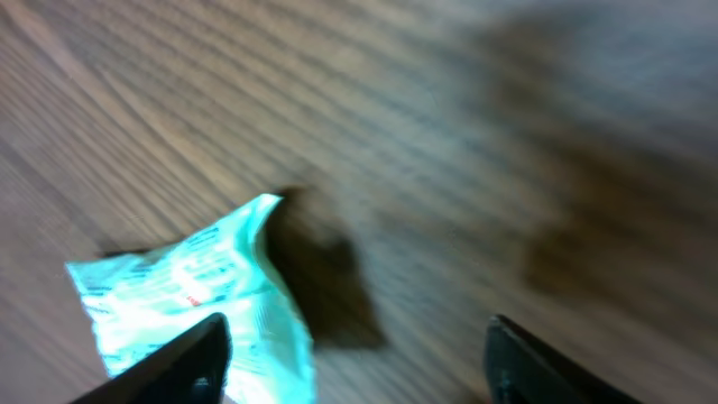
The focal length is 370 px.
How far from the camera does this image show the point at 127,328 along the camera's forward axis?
0.455 ft

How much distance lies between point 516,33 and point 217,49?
9.8cm

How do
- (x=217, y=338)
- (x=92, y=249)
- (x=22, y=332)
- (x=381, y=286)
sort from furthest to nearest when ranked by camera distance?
(x=22, y=332) > (x=92, y=249) > (x=381, y=286) > (x=217, y=338)

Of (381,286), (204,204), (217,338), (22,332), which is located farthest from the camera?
(22,332)

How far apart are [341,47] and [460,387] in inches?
4.72

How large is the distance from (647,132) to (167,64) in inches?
6.13

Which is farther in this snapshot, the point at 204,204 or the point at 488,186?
the point at 204,204

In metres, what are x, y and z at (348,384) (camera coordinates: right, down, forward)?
(-0.003, 0.073, 0.143)

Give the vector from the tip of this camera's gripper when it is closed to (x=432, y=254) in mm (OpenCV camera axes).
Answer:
(25, -17, 23)

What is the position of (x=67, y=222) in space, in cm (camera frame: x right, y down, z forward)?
(-14.8, 1.1, 18.5)

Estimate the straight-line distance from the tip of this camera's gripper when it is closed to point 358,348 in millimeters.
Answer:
47

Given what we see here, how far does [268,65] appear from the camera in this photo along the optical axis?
0.402 ft

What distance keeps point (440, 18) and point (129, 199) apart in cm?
14.9

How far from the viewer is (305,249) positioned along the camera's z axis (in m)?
0.135

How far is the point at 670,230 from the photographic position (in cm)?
9.2

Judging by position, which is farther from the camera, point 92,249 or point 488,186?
point 92,249

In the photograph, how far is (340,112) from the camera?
117 millimetres

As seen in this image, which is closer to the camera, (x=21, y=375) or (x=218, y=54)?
(x=218, y=54)

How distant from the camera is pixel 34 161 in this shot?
0.182 meters

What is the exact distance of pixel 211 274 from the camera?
118mm

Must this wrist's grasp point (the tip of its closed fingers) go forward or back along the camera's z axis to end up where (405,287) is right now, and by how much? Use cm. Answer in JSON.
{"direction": "forward", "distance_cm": 2.9}

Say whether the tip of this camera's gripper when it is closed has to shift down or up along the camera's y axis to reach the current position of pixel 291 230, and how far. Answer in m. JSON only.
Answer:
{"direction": "up", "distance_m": 0.024}

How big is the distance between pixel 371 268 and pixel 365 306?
0.051ft

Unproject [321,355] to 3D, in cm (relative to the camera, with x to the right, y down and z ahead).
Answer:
(-1.4, 6.2, 14.4)

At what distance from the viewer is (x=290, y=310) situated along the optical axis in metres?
0.120

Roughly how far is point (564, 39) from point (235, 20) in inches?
3.99

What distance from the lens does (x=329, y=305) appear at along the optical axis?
0.137 metres
